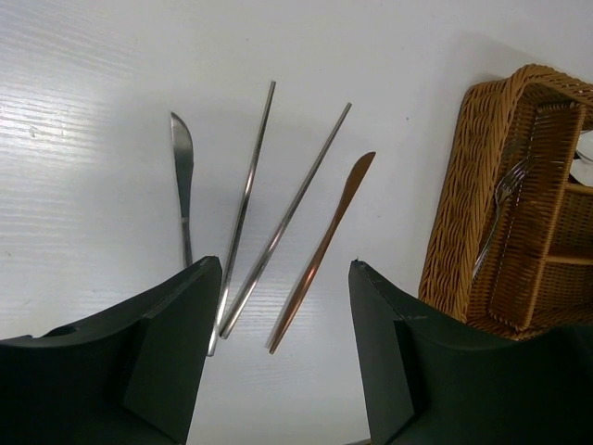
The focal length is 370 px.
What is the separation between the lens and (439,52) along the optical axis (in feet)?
1.157

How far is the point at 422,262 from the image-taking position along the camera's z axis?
0.403 metres

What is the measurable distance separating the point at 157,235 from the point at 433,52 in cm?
30.5

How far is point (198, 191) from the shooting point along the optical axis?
280mm

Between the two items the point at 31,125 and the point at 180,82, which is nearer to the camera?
the point at 31,125

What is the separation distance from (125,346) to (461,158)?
1.231ft

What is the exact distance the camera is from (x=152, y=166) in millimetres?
261

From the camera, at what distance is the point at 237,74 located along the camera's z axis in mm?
274

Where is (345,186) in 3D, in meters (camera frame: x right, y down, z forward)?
(0.045, -0.036, 0.337)

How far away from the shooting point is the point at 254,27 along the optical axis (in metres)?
0.272

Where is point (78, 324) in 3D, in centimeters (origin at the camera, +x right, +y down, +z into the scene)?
(-4.9, 2.2, 8.1)

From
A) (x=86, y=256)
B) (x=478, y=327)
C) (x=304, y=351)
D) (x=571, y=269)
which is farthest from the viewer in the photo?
(x=571, y=269)

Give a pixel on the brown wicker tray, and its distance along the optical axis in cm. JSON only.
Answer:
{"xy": [459, 204], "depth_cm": 36.9}

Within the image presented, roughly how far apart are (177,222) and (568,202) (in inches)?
20.22

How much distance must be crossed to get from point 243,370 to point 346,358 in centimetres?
11.6

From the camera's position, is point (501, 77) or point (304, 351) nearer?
point (304, 351)

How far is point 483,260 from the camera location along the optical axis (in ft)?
1.415

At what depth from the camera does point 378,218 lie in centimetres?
36.3
